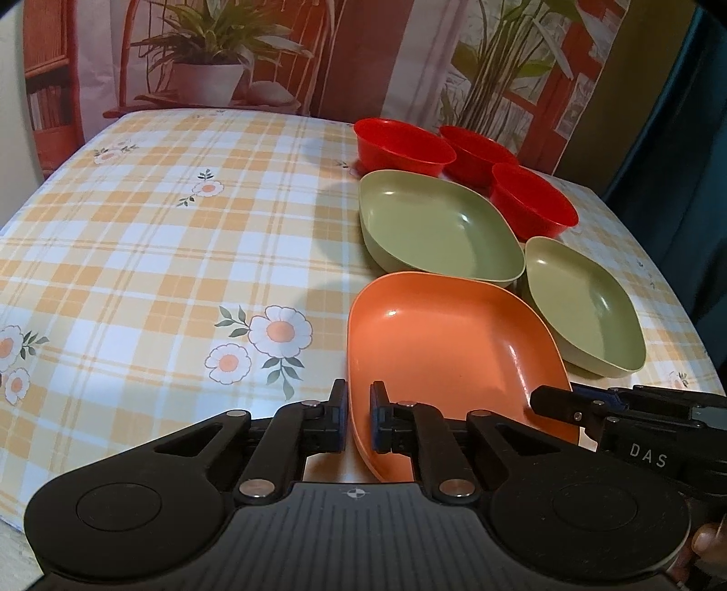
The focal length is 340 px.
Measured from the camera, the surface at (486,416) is 3.5 in away.
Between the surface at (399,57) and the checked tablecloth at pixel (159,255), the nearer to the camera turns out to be the checked tablecloth at pixel (159,255).
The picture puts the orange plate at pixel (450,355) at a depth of 7.9 in.
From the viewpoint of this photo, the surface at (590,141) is 20.6 in away.
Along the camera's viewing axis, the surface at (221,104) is 19.0 in out.
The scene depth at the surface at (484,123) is 20.2 in.
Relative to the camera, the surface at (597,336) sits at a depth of 9.9 in.
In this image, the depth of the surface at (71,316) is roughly 6.5 in.
